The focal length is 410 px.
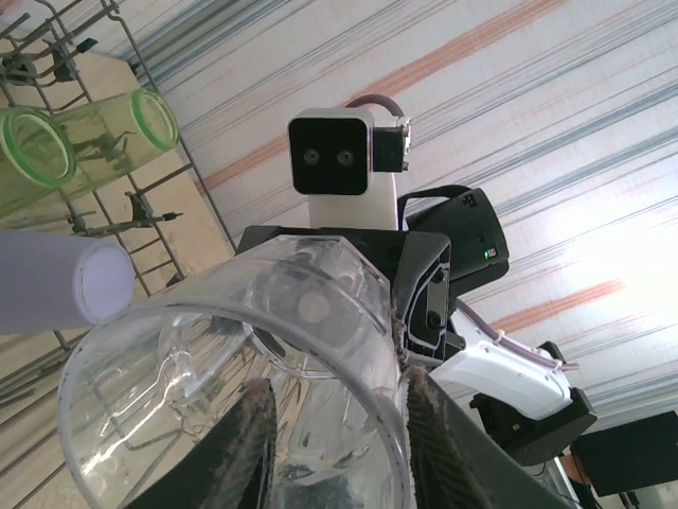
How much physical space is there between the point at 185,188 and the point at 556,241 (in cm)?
70.3

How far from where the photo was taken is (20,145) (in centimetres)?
29.9

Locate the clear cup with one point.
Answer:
(212, 361)

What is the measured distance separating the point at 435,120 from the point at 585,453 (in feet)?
2.52

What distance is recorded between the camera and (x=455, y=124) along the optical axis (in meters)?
0.76

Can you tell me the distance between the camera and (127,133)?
0.37m

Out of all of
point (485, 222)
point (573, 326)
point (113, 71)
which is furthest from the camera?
point (573, 326)

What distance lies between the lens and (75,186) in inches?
16.10

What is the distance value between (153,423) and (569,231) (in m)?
0.83

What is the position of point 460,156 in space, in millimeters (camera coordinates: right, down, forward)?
(234, -178, 768)

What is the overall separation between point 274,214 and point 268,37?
33.1 cm

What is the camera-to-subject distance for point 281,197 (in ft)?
2.74

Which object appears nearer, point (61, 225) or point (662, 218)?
point (61, 225)

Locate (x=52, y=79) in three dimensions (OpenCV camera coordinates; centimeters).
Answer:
(-33.1, -20.2, 47.8)

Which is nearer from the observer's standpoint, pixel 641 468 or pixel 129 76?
pixel 129 76

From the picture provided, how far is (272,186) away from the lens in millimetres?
830

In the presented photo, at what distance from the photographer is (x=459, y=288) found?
0.996ft

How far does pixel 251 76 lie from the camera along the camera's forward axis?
78.0 cm
